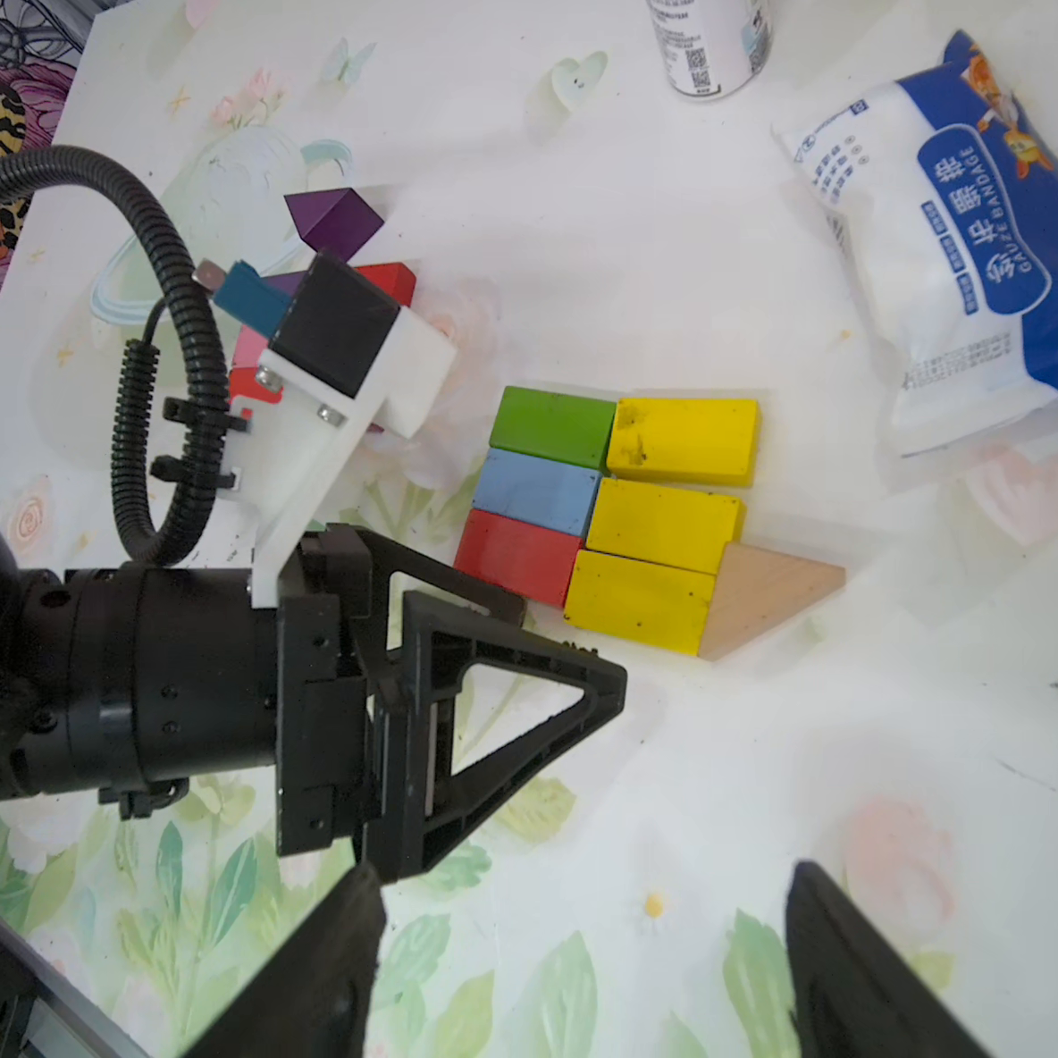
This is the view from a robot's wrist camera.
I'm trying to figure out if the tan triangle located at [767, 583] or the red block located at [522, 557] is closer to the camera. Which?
the tan triangle
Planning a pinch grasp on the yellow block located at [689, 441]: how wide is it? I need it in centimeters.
3.3 cm
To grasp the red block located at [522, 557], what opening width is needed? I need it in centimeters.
2.9 cm
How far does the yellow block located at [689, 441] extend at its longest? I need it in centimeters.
6.2 cm
